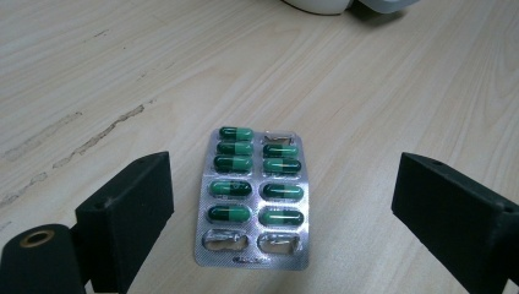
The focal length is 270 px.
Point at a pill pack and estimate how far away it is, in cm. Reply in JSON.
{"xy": [255, 196], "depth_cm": 14.1}
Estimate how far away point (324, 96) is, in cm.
19.7
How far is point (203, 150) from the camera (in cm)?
16.3
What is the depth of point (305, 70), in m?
0.209
